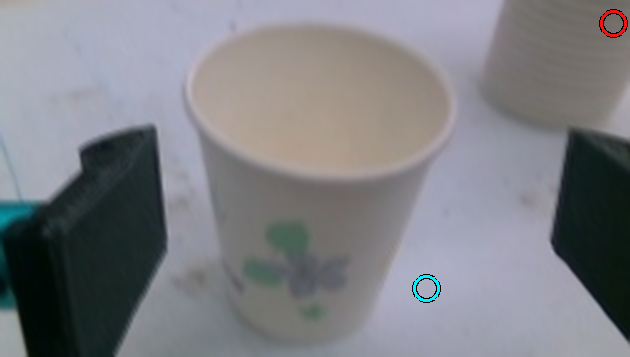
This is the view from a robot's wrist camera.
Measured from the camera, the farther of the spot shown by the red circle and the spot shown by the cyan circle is the spot shown by the red circle.
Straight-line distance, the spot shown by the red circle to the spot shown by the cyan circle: 146mm.
